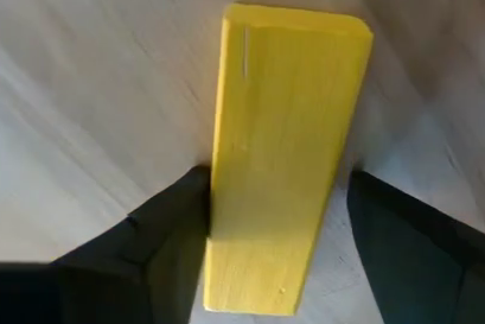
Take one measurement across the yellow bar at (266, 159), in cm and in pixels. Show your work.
Actual size ≈ 2.8 cm
Edges: (212, 156), (337, 165)
Apparent size = √((337 - 212)² + (165 - 156)²) = 125 px
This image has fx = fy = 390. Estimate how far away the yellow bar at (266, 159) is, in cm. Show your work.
Depth = focal length · actual size / apparent size = 390 · 2.8 / 125 = 8.7 cm
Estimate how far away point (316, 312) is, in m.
0.137
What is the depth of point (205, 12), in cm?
8.2
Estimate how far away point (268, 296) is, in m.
0.110
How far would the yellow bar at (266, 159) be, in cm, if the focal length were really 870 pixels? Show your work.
Depth = focal length · actual size / apparent size = 870 · 2.8 / 125 = 19.5 cm
